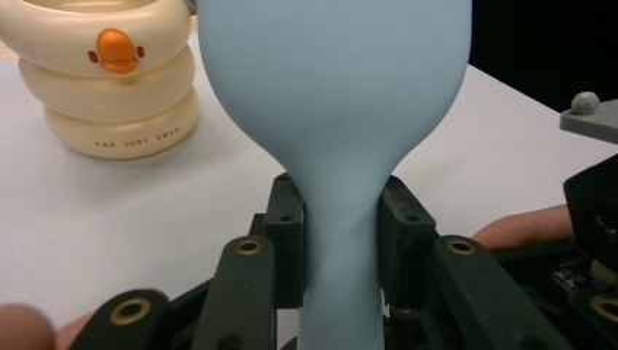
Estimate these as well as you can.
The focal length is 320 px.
Q: Seen from the camera, which is farther off, pixel column 436, row 175 or pixel column 143, row 183?
A: Looks like pixel column 436, row 175.
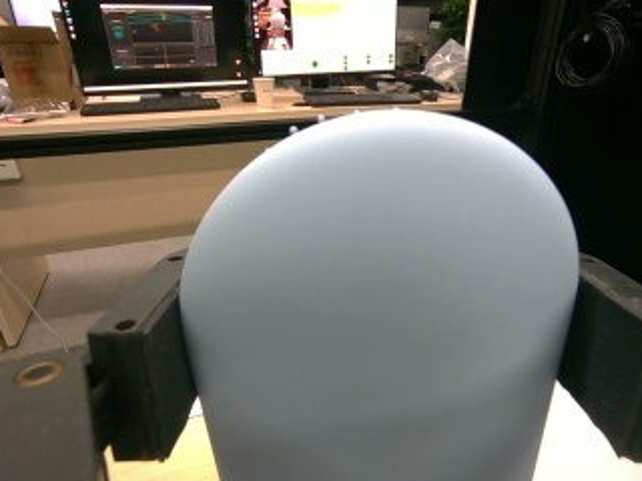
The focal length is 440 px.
Q: Seen from the camera, which is farther off, pixel column 27, row 243 or pixel column 596, row 393?
A: Looks like pixel column 27, row 243.
